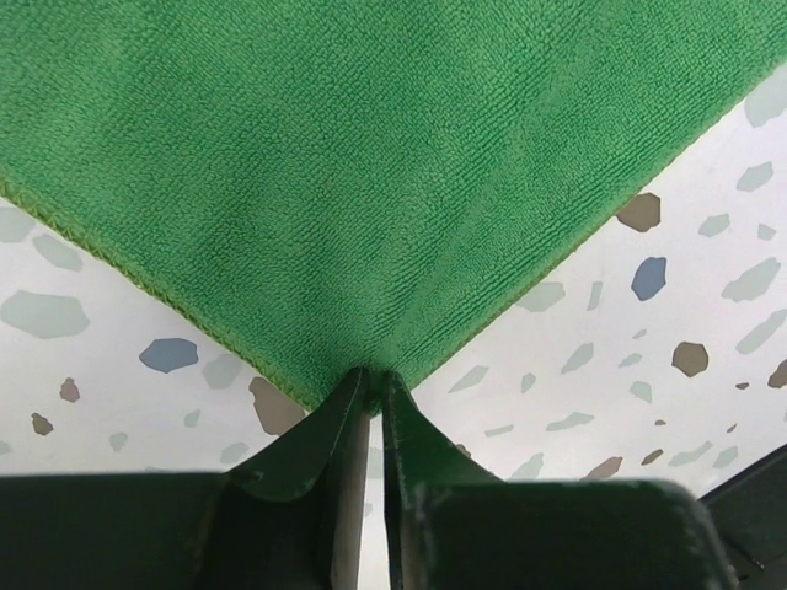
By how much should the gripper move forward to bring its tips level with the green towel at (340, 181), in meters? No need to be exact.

0.02 meters.

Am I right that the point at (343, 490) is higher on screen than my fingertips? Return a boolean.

False.

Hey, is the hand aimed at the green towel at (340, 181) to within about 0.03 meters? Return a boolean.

False

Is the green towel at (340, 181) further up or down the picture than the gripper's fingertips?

Up.

